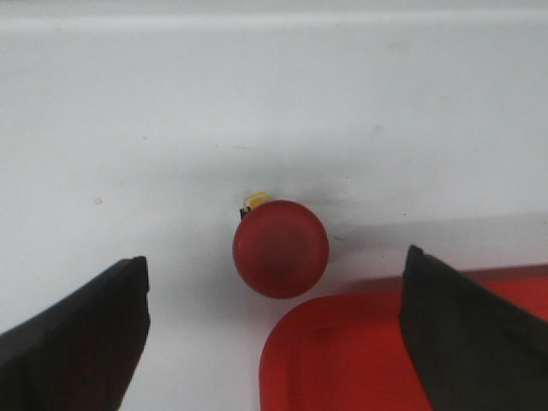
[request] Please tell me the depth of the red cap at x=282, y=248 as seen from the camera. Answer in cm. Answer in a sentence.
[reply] Seen from the camera, the red cap at x=282, y=248 lies at a depth of 17.1 cm.
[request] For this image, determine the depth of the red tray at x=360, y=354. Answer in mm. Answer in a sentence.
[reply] The camera sees the red tray at x=360, y=354 at a depth of 241 mm.
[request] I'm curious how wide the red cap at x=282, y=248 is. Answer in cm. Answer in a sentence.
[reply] The breadth of the red cap at x=282, y=248 is about 4.0 cm.
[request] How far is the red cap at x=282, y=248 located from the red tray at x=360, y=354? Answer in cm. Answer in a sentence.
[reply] The actual distance between the red cap at x=282, y=248 and the red tray at x=360, y=354 is close to 11.0 cm.
